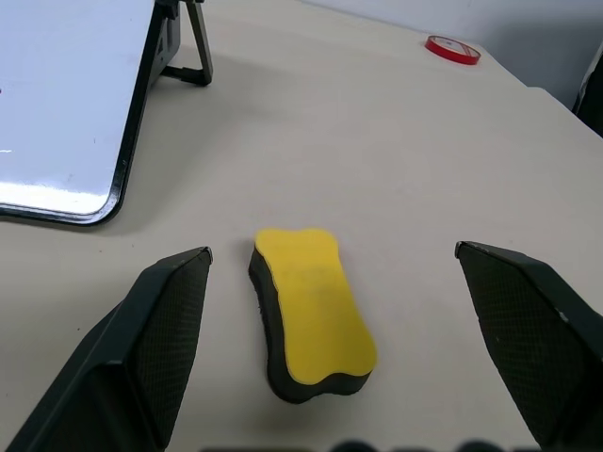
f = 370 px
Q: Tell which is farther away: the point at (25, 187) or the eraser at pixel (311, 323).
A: The point at (25, 187).
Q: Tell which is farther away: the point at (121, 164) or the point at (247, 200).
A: The point at (247, 200).
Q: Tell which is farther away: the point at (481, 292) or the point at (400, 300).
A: The point at (400, 300).
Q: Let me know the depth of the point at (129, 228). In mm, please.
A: 160 mm.
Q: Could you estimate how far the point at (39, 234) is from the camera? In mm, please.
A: 146 mm.
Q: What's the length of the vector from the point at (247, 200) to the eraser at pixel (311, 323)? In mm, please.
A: 85 mm.
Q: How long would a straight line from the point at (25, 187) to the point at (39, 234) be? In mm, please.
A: 20 mm.
